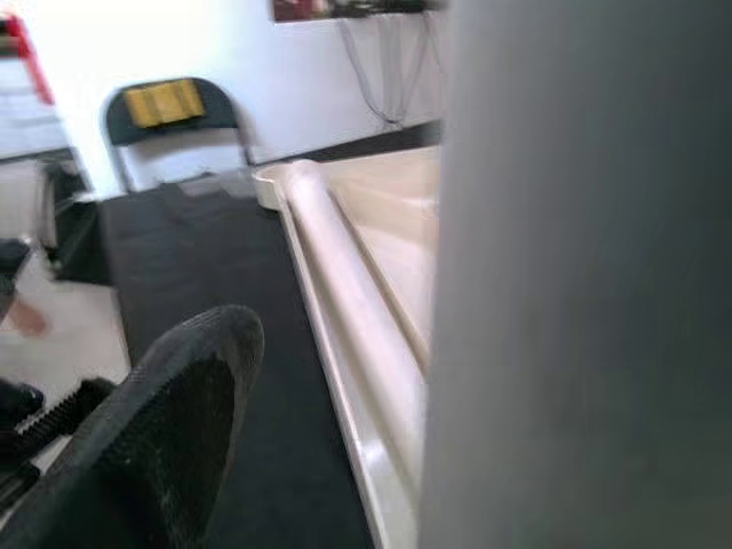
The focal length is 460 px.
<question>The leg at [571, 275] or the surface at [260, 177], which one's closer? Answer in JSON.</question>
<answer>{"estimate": "leg at [571, 275]"}</answer>
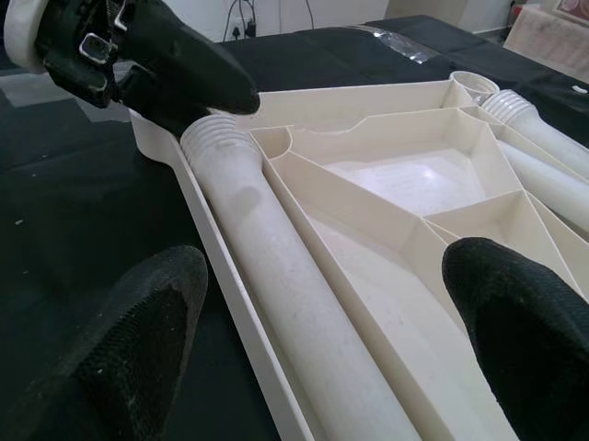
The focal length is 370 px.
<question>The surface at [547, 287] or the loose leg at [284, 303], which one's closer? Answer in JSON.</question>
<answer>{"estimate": "surface at [547, 287]"}</answer>
